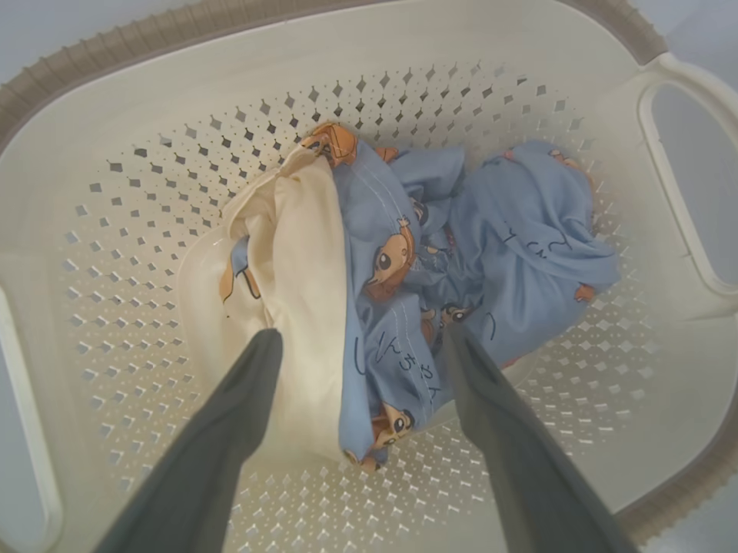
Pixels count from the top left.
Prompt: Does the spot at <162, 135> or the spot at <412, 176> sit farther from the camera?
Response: The spot at <412, 176> lies farther out.

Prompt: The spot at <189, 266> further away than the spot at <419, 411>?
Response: yes

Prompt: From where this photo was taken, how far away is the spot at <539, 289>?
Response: The camera is 7.1 inches from the spot at <539, 289>.

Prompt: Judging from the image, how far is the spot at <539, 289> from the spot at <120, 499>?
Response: It comes to 8.2 inches.

